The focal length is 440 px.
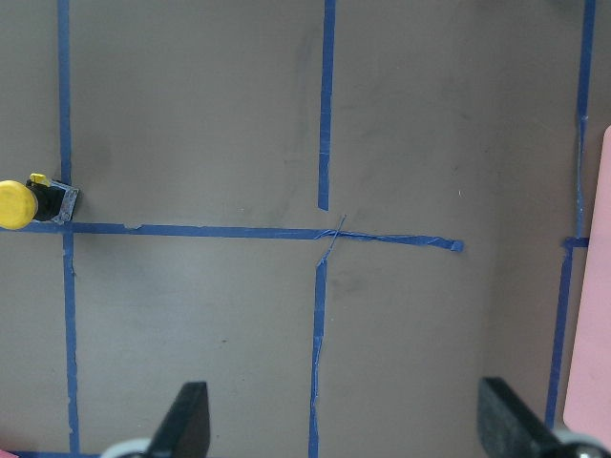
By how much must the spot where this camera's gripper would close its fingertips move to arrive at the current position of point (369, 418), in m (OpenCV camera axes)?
(0.051, 0.129, 0.280)

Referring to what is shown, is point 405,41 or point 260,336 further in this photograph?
point 260,336

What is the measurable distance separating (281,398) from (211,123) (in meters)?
0.274

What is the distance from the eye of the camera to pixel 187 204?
0.417 meters

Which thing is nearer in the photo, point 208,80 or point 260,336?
point 208,80

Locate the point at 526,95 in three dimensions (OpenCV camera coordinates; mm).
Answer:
(201, -123, 404)

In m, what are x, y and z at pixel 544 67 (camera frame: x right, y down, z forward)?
(0.216, -0.148, 0.401)

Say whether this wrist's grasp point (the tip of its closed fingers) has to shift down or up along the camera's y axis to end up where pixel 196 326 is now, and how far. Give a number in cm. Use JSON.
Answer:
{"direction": "down", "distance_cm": 3.6}

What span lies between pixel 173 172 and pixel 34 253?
15.6 centimetres

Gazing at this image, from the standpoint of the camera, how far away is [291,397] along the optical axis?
1.438 feet

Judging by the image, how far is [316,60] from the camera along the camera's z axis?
0.401 meters

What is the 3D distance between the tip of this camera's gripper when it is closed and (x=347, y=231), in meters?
0.266

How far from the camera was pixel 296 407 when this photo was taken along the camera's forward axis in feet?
1.442

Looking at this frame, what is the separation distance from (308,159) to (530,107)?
20.8 cm

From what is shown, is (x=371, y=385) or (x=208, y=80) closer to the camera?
(x=208, y=80)

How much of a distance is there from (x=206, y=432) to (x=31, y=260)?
36.5 cm

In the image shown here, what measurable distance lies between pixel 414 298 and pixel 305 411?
0.156m

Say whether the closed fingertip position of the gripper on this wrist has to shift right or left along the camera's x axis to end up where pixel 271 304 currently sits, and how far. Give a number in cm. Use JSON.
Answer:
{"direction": "left", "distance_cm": 4.6}

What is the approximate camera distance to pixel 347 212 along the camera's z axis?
41.7 centimetres

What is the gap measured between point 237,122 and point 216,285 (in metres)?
0.155

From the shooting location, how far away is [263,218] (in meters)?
0.418

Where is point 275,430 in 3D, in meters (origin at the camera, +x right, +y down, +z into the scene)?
(-0.031, 0.200, 0.443)

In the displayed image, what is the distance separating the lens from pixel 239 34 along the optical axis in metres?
0.399

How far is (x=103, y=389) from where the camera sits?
0.438 meters

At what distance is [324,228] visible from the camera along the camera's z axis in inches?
16.49
